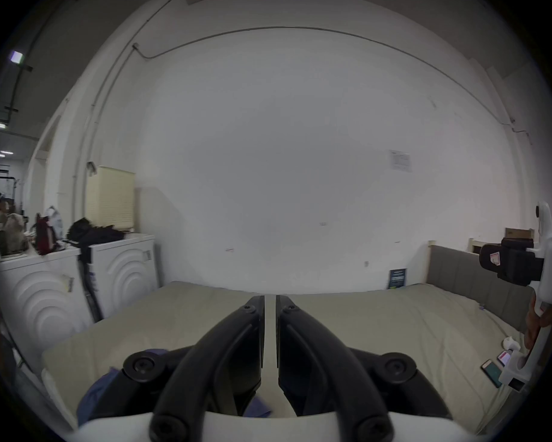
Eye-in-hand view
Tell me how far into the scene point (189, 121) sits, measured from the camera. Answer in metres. Approximately 1.157 m
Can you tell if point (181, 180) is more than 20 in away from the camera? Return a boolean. True
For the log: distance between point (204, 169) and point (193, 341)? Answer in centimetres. Approximately 109.8 cm
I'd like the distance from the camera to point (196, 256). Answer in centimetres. Approximately 117.7 cm
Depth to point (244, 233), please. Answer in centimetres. Approximately 115.0 cm
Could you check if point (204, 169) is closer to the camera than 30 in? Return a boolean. False
